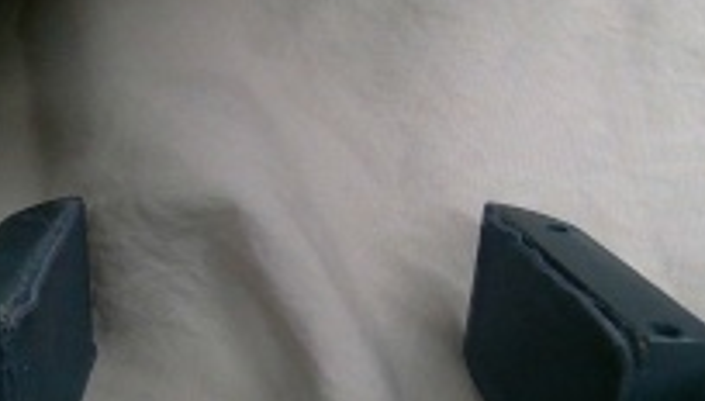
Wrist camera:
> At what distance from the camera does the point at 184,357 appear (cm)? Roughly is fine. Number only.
10
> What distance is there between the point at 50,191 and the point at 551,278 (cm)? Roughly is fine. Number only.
7
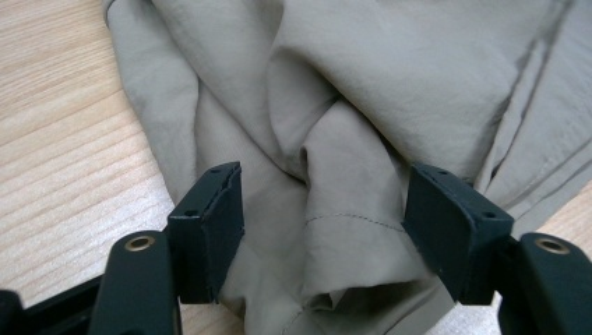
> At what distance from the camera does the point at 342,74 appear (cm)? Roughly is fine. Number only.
10
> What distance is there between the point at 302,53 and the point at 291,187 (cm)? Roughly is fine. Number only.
4
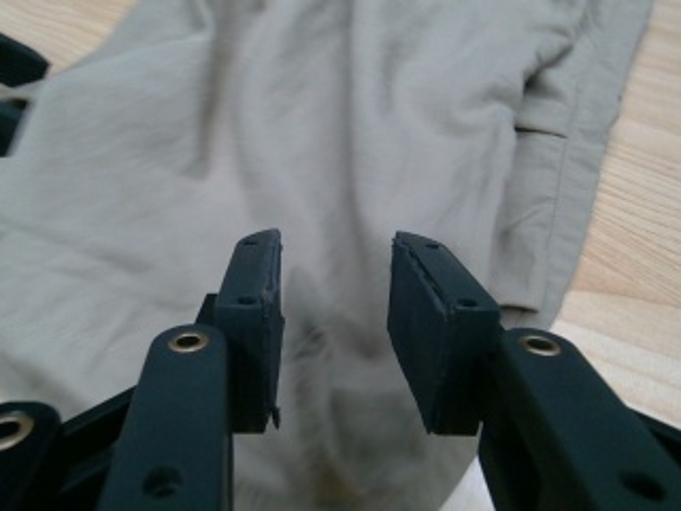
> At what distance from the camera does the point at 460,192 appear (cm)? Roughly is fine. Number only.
20
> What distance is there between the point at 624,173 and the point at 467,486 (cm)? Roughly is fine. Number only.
16
